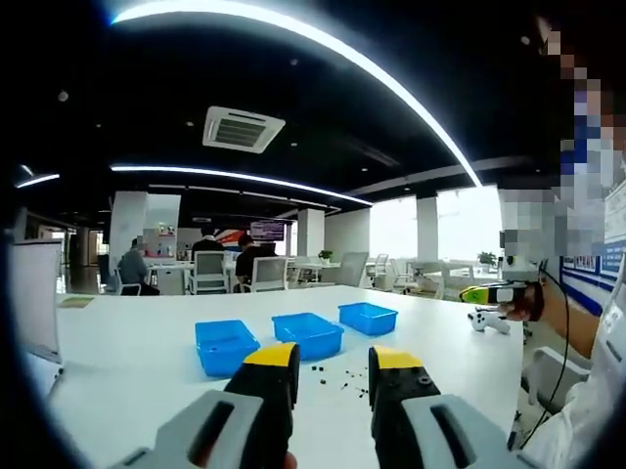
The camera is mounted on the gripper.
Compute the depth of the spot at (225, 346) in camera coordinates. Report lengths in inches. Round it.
The spot at (225, 346) is at a depth of 16 inches.
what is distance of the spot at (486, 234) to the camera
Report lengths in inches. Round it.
The spot at (486, 234) appears at a camera distance of 140 inches.
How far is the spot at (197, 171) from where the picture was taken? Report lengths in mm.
The camera sees the spot at (197, 171) at a depth of 3050 millimeters.
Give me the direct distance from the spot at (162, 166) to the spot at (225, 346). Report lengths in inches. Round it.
Measured point to point, the spot at (162, 166) and the spot at (225, 346) are 156 inches apart.
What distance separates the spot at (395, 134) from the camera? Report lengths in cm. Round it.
The depth of the spot at (395, 134) is 259 centimeters.
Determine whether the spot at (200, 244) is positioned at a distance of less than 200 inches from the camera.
Yes
